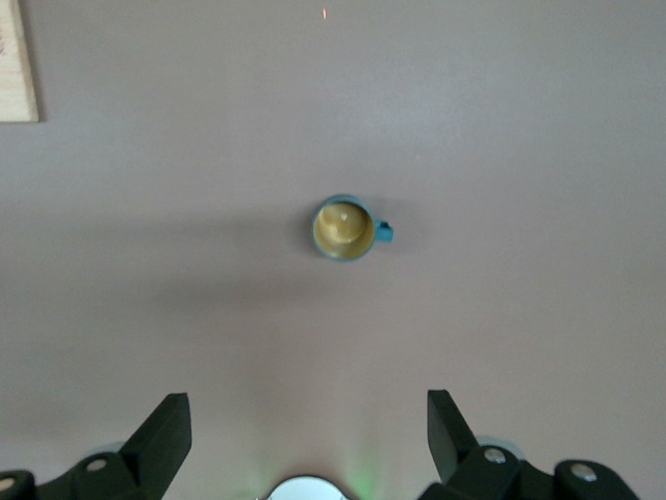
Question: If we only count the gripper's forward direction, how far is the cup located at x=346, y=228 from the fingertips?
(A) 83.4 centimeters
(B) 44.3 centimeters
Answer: (B)

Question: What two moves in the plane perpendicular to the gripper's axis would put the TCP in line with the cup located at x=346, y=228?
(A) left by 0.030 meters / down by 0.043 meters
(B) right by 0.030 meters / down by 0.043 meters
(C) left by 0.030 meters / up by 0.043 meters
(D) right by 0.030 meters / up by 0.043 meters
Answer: (D)

